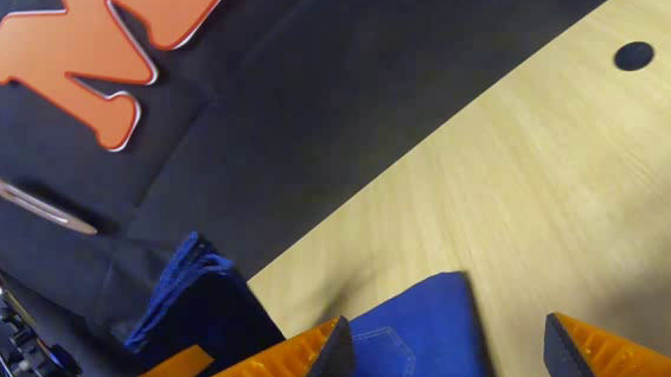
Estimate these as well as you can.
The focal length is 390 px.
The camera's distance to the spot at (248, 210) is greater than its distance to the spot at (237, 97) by 19.4 centimetres.
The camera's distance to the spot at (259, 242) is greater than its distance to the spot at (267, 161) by 17.3 centimetres.
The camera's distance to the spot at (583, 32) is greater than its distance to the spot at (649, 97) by 11.9 centimetres.
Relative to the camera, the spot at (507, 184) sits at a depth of 42.5 centimetres.
